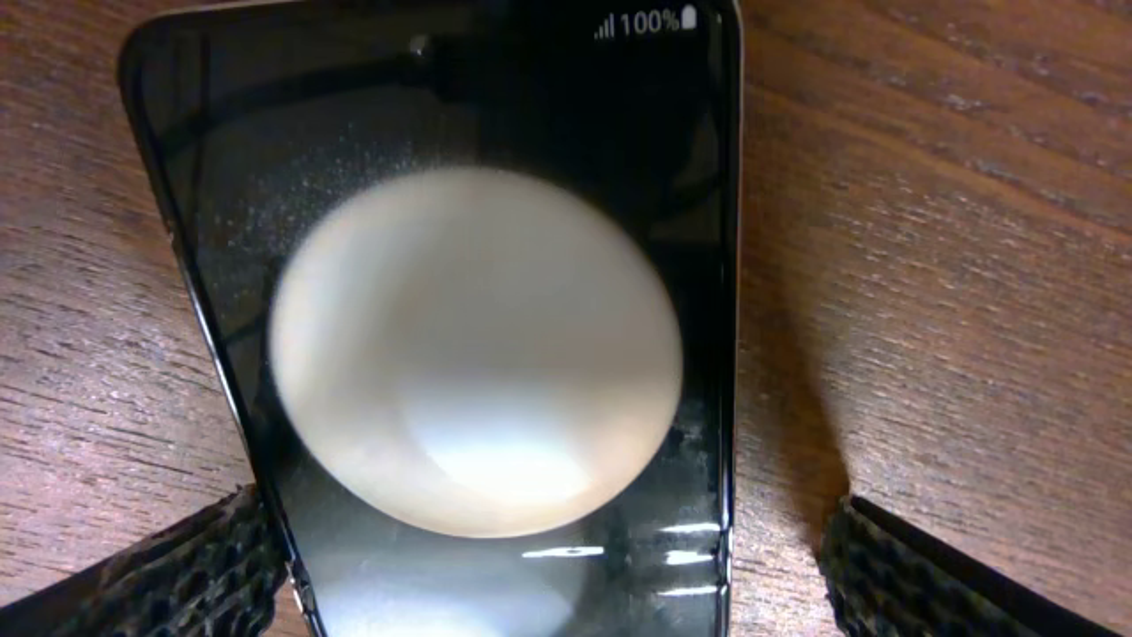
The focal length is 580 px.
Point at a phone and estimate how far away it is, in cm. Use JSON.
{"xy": [301, 99], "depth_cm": 7.1}
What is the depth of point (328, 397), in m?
0.083
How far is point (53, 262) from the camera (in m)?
0.083
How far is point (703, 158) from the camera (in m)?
0.073
